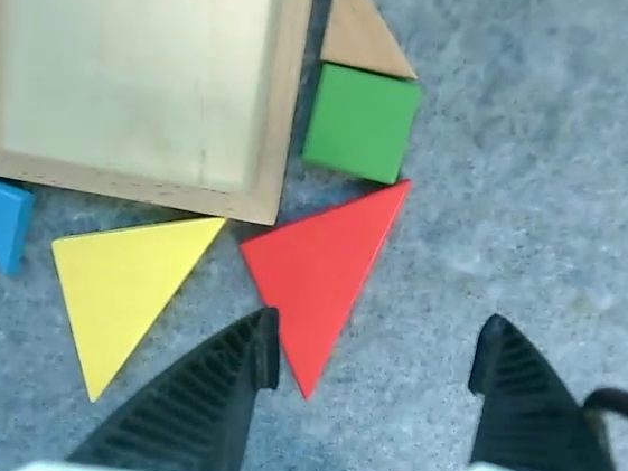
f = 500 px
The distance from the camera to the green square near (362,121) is 17.8 cm.
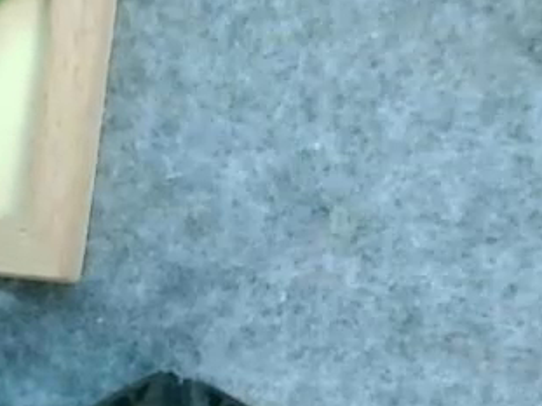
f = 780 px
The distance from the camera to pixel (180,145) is 14.2 cm.
